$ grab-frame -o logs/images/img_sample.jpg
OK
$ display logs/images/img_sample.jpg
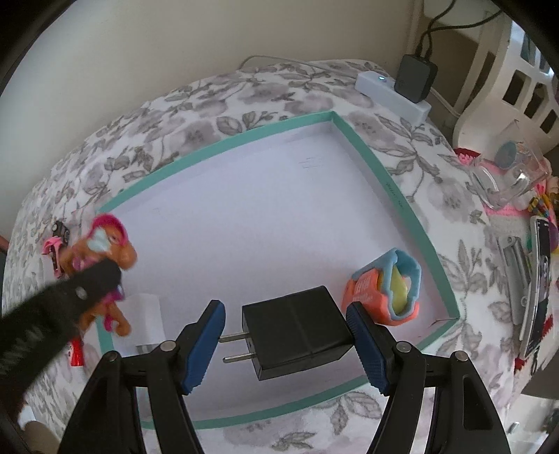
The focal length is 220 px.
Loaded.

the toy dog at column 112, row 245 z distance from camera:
10 cm
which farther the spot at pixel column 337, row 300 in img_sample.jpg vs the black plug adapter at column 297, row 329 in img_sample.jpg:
the spot at pixel column 337, row 300 in img_sample.jpg
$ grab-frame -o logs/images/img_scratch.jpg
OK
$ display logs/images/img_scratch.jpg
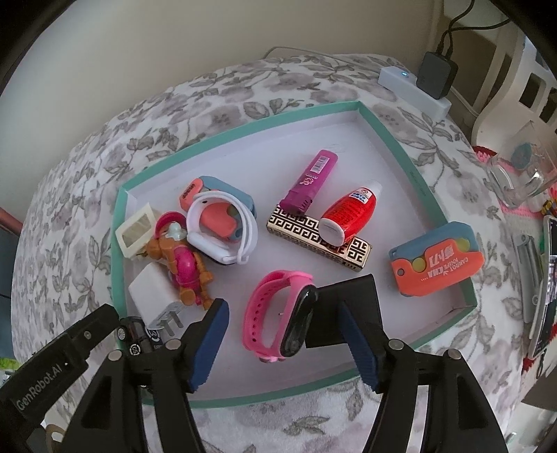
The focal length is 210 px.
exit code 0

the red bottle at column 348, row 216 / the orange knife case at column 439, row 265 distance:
7 cm
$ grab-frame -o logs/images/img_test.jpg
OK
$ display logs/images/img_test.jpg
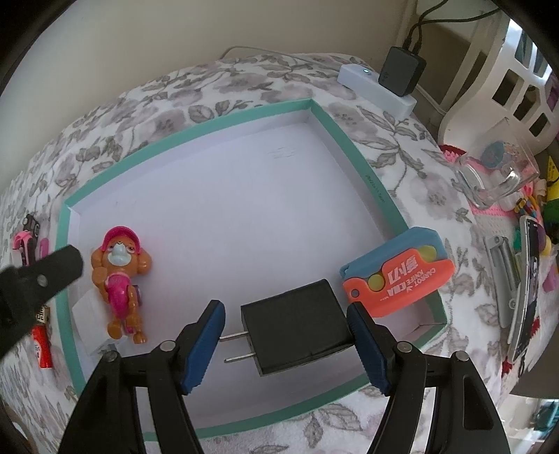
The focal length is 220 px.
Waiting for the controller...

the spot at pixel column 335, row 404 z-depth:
12 cm
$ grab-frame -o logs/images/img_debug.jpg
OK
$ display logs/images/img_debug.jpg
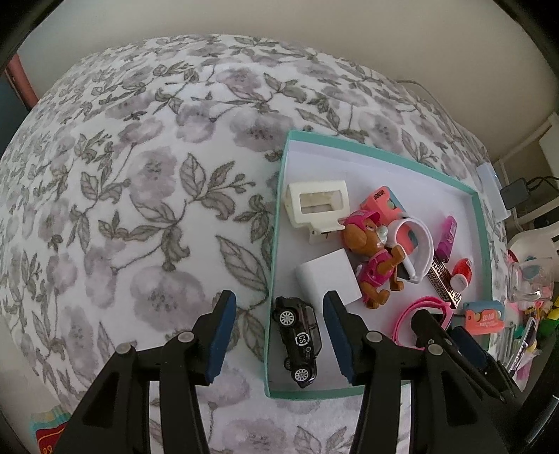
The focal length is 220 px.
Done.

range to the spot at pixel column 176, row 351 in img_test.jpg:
7 cm
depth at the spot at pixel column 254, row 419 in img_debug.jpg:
13 cm
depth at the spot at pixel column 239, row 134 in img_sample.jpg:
19 cm
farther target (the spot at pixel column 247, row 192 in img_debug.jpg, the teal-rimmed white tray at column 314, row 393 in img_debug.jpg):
the spot at pixel column 247, row 192 in img_debug.jpg
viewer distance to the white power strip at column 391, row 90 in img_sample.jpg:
21 cm
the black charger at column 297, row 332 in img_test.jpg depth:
10 cm
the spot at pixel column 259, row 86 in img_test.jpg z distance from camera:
23 cm
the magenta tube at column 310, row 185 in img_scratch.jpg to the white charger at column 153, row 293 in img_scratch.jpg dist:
15 cm
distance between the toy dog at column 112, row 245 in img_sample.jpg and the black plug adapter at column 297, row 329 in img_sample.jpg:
12 cm
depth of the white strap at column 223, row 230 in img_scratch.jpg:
16 cm
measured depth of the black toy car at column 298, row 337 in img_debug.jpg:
13 cm
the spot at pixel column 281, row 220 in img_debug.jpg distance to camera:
19 cm
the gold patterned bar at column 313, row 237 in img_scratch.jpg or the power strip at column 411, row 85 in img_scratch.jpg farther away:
the power strip
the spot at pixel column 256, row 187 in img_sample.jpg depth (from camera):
20 cm
